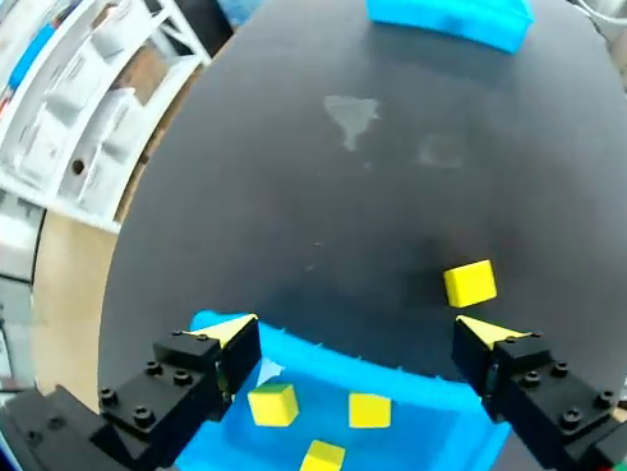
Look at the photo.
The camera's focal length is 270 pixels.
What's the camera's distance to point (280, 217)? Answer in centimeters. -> Point (280, 217) sits about 24.9 centimeters away.
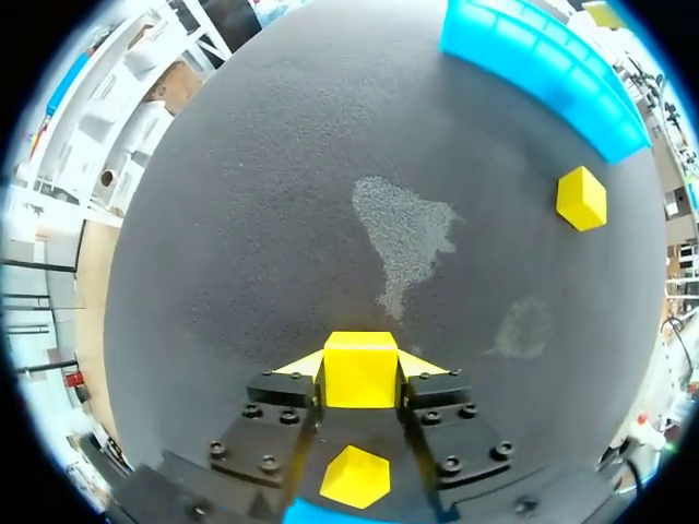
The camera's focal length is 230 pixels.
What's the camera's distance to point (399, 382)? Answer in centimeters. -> Point (399, 382) sits about 8.7 centimeters away.
